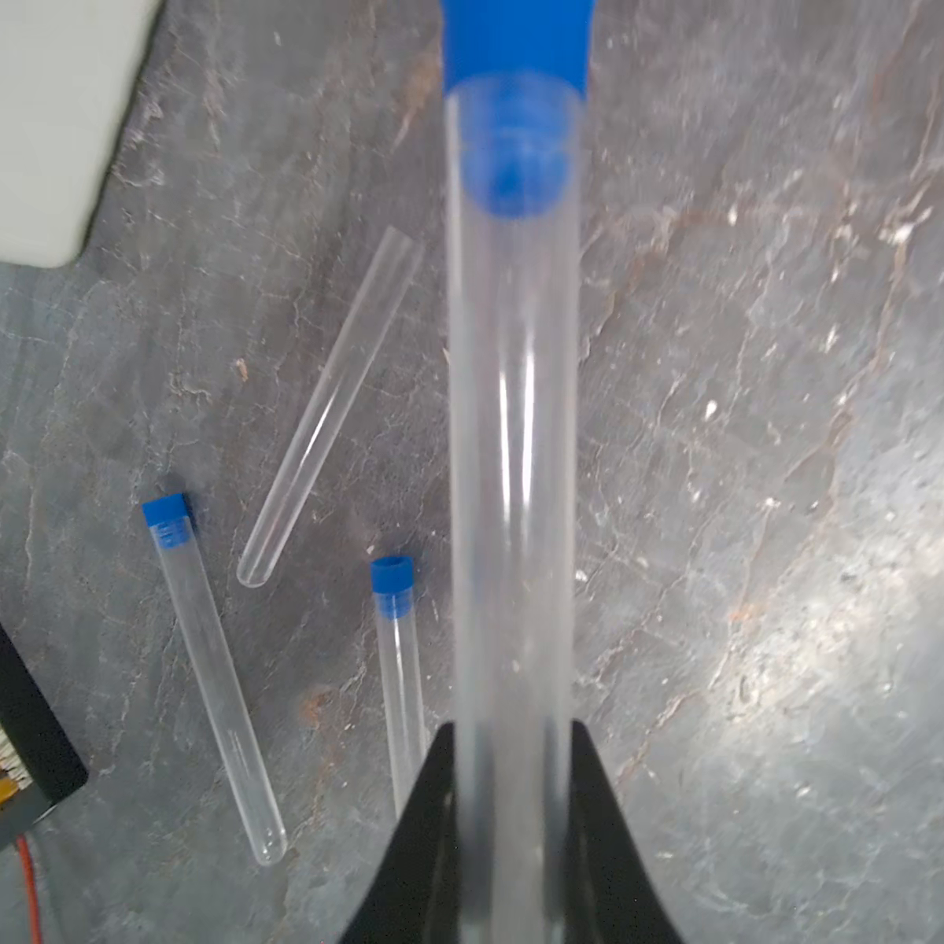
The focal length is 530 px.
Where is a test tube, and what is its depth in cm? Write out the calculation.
Location: (167, 516)
Endpoints: (161, 498), (272, 863)
Size in the image = sqrt((272 - 161)^2 + (863 - 498)^2) = 382 px
Actual size: about 16.5 cm
Depth = focal length * actual size / size in the image = 530 * 16.5 / 382 = 22.9 cm
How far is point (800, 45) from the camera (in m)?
0.16
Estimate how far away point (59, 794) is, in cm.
25.6
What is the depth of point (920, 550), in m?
0.17
